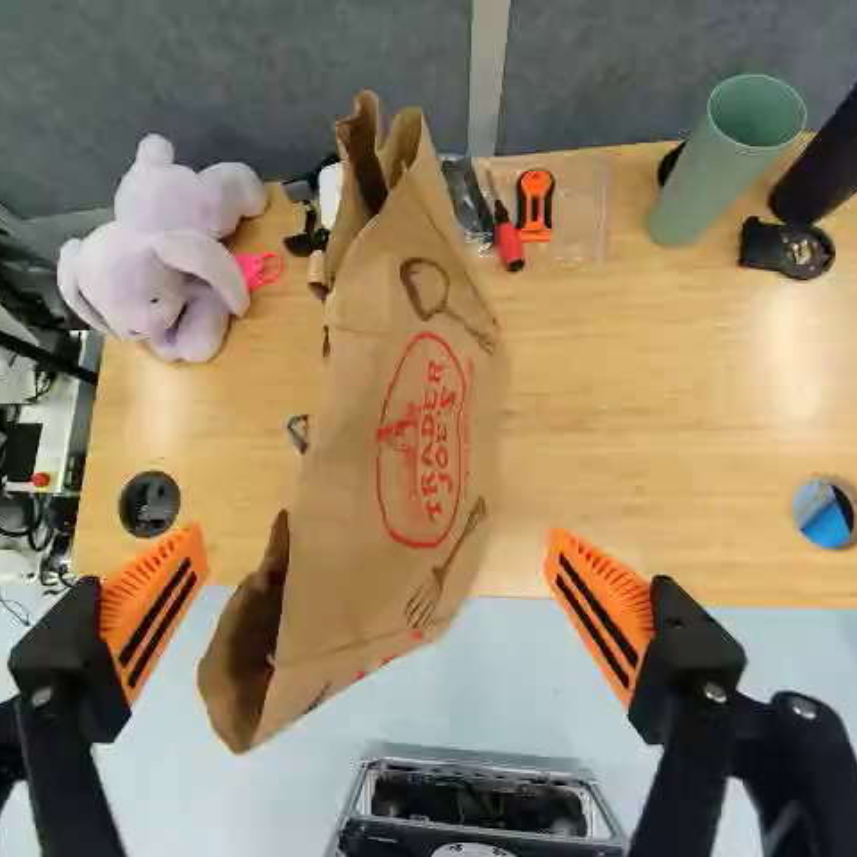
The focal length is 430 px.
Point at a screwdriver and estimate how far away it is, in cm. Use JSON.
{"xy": [509, 241], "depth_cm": 56.3}
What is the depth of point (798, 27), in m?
0.46
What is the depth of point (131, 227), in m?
0.48
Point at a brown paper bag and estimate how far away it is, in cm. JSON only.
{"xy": [370, 563], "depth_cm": 28.8}
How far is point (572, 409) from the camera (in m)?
0.53
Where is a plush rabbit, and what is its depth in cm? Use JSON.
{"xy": [152, 277], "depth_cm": 48.5}
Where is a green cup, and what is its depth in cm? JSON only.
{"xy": [754, 115], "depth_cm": 42.6}
